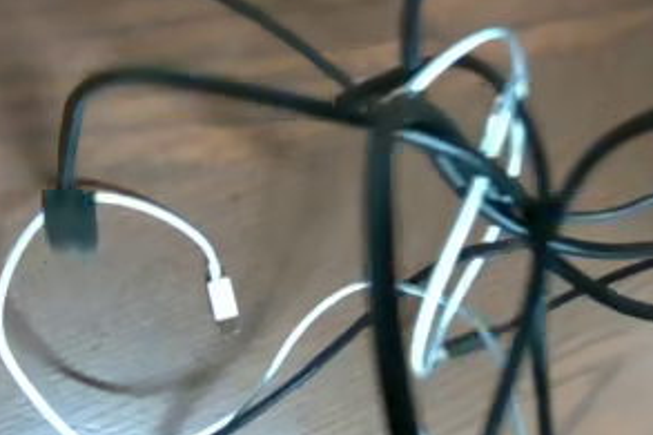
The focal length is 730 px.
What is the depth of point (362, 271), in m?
0.348
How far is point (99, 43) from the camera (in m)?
0.290
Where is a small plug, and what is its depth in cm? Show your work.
Pixel: (70, 204)
Edge pixels: (70, 188), (70, 250)
Size in the image = 250 - 188 = 62 px
Physical size ~ 2.5 cm
Depth = focal length * physical size / size in the image = 730 * 2.5 / 62 = 29.4 cm
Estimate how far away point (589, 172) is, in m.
0.406
